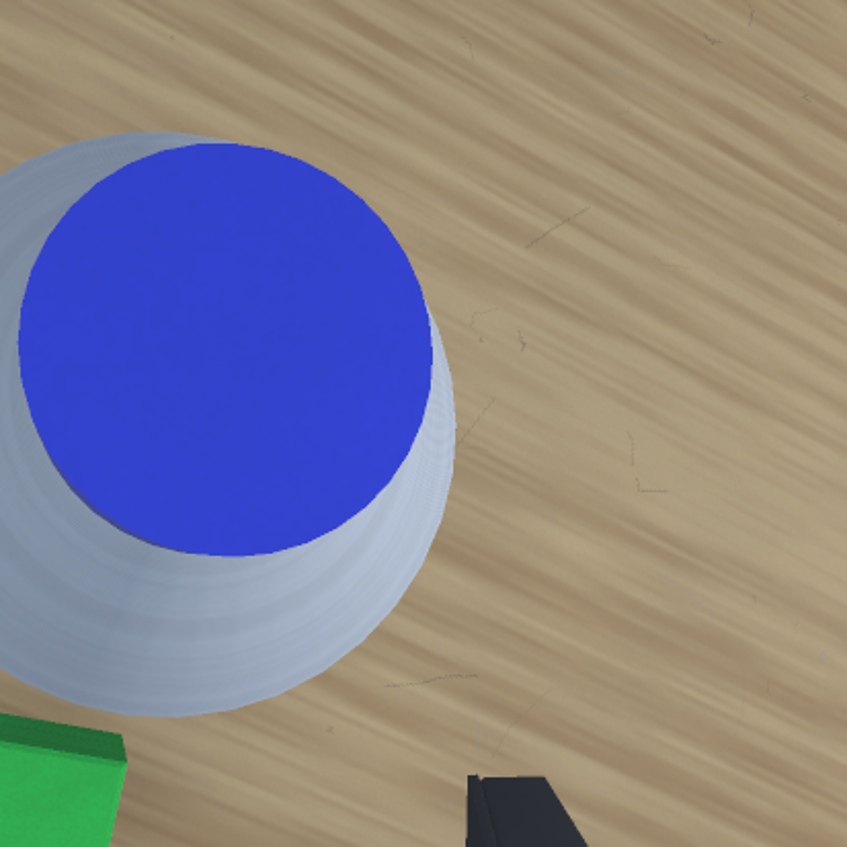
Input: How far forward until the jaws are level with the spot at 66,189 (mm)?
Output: 17 millimetres
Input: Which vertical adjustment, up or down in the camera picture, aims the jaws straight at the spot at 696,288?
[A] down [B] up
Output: [B]
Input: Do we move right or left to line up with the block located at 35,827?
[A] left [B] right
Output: [A]
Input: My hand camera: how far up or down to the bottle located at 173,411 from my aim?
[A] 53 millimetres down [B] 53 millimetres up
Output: [B]
